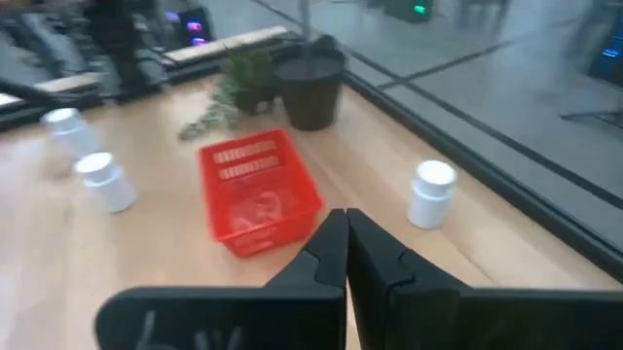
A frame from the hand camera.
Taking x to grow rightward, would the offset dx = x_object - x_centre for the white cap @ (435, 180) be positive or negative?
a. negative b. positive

b

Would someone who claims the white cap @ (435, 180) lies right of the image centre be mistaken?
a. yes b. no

b

